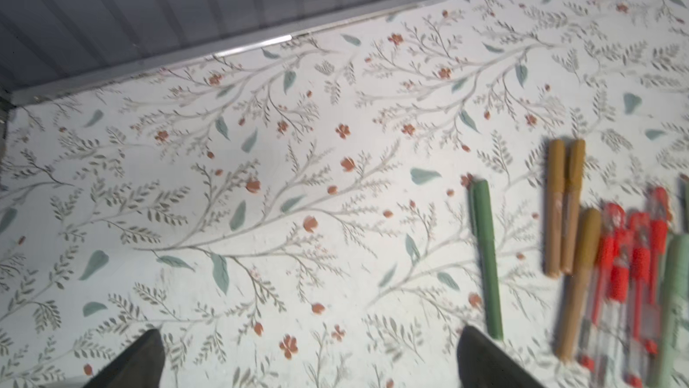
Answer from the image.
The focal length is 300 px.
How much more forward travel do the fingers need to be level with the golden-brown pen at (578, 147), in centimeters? approximately 21.9 centimetres
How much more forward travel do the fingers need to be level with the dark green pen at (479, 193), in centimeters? approximately 19.2 centimetres
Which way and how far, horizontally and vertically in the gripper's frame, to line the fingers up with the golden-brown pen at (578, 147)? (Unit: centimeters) right 27.8 centimetres and down 2.6 centimetres
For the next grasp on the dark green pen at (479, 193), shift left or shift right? right
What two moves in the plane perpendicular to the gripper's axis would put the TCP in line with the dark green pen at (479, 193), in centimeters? right 17.1 centimetres and down 6.1 centimetres
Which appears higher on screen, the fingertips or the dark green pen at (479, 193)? the dark green pen at (479, 193)
